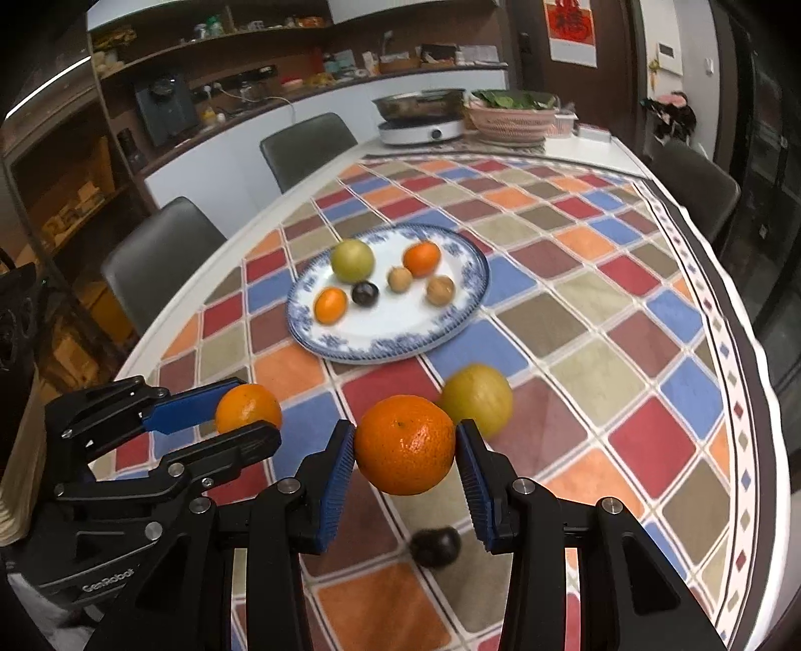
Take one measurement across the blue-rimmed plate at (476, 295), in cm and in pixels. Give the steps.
Physical size ≈ 21.5 cm
Opposite edges: (288, 324), (489, 264)
Size in pixels = √((489 - 288)² + (324 - 264)²) = 210 px
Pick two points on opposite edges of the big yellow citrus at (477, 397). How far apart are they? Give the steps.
Physical size ≈ 4.8 cm
Opposite edges: (445, 381), (512, 414)
Size in pixels = √((512 - 445)² + (414 - 381)²) = 75 px
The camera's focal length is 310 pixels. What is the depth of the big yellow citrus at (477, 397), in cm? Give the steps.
Distance = focal length · physical size / size in pixels = 310 · 4.8 / 75 = 19.8 cm
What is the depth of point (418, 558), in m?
0.149
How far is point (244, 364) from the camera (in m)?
0.296
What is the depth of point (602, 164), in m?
0.525
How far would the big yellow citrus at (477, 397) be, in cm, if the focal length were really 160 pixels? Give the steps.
Distance = focal length · physical size / size in pixels = 160 · 4.8 / 75 = 10.2 cm
